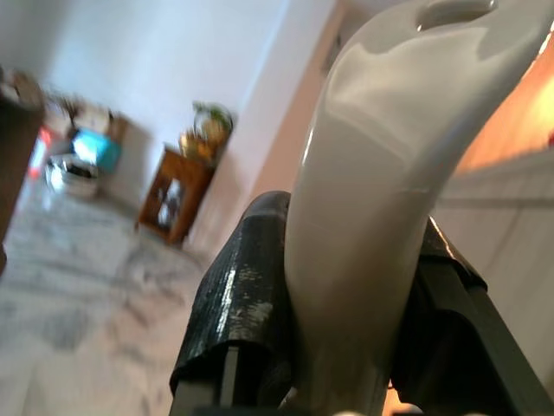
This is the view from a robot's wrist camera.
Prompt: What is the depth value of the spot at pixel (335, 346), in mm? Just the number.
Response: 61

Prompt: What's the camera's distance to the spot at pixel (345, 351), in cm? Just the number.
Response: 6.1

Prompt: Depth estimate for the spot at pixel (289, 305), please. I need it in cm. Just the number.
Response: 6.0

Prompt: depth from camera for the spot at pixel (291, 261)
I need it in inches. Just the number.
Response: 2.4

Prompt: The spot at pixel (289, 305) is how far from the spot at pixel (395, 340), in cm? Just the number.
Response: 2.1

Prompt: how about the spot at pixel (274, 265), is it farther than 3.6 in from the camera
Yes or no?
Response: No

